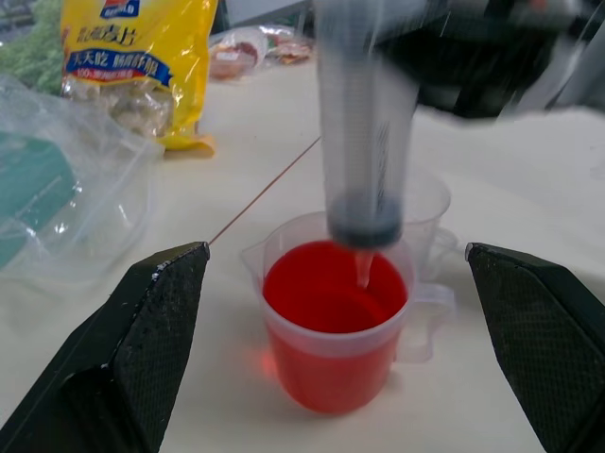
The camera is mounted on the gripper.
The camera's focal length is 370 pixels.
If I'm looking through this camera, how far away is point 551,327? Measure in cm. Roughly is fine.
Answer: Roughly 7cm from the viewpoint.
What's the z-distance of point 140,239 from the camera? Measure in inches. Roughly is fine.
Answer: About 14in from the camera.
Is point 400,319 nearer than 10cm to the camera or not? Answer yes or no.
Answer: No
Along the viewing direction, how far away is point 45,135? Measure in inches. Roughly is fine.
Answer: Roughly 15in.
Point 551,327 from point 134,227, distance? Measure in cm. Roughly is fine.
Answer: Roughly 37cm.
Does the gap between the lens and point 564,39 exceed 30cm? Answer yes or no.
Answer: No
